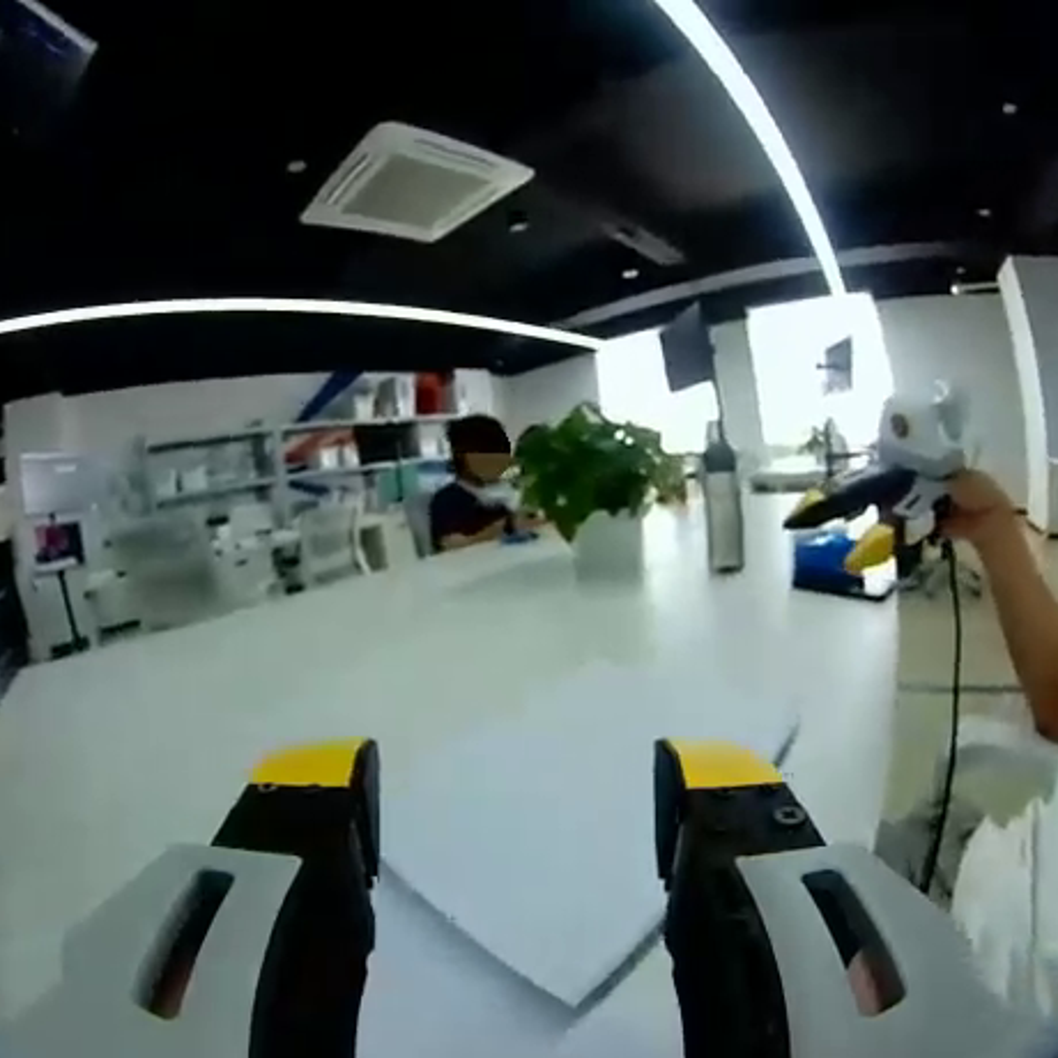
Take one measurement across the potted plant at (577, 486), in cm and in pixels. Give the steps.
Physical size ≈ 25.9 cm
Edges: (519, 463), (643, 512)
Size in pixels = sqrt((643 - 519)^2 + (512 - 463)^2) = 133 px
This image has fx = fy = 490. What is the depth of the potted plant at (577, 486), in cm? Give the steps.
Distance from the camera = focal length * physical size / size in pixels = 490 * 25.9 / 133 = 95.4 cm
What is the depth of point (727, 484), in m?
0.814
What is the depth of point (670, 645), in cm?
56.5
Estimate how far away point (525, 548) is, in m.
1.400
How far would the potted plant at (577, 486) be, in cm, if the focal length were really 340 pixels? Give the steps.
Distance from the camera = focal length * physical size / size in pixels = 340 * 25.9 / 133 = 66.2 cm
